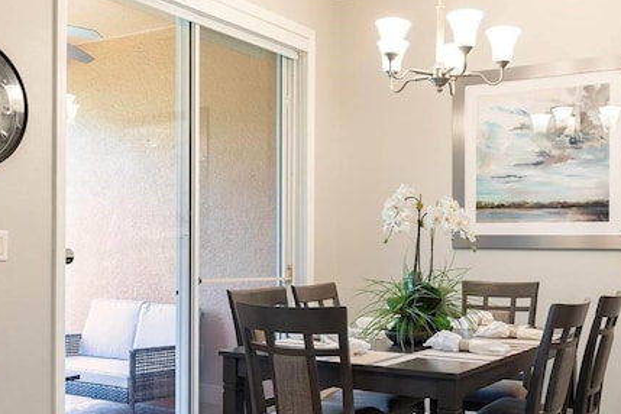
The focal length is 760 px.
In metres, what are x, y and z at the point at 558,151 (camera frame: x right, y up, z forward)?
(1.38, 0.31, 4.26)

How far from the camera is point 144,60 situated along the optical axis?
3.71m

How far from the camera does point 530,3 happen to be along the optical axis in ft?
14.5

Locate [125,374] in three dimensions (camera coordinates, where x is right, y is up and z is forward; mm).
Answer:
(-867, -783, 3540)

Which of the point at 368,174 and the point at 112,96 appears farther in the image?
the point at 368,174

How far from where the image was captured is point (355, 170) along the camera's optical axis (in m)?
5.01

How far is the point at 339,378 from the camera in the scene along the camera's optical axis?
7.96ft

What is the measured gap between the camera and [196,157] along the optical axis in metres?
3.96

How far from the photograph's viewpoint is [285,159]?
4.76 m

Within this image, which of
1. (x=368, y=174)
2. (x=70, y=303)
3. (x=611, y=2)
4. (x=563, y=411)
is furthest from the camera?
(x=368, y=174)

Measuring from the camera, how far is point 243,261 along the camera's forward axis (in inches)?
170

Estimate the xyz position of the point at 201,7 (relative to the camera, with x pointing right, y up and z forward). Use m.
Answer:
(-0.55, 1.01, 3.92)

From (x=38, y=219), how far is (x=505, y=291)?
2.24m

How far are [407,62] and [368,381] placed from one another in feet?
9.10

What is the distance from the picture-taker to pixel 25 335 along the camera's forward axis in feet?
9.70

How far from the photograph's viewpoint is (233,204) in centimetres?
426

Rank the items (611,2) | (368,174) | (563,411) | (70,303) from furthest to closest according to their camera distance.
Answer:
(368,174), (611,2), (70,303), (563,411)

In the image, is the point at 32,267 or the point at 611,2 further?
the point at 611,2

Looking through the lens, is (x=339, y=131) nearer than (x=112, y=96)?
No

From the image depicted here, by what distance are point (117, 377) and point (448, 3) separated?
289 centimetres

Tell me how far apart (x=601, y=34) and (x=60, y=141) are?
2890 mm

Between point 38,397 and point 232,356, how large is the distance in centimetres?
88

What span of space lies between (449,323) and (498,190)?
5.12 feet
